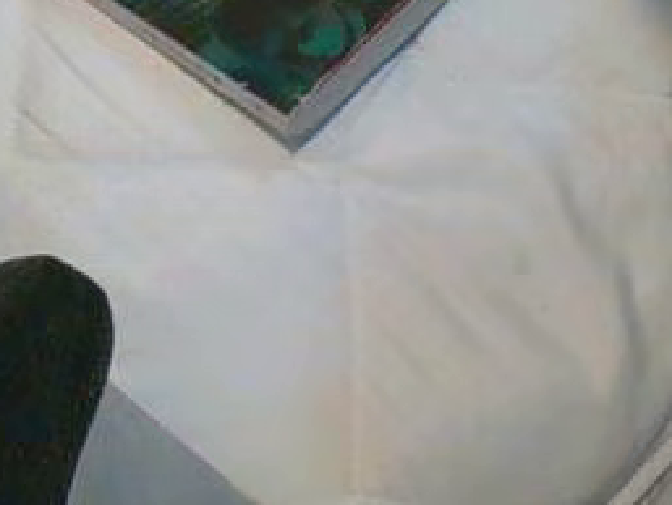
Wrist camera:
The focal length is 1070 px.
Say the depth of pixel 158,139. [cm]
It's 30.9 cm away.
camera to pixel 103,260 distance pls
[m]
0.295 m from the camera.
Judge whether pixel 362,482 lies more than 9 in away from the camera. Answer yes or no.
yes
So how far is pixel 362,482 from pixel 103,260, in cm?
Just about 9.2 cm.
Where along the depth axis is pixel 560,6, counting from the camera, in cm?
Looks like 31.8 cm.
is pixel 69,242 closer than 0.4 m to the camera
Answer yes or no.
yes
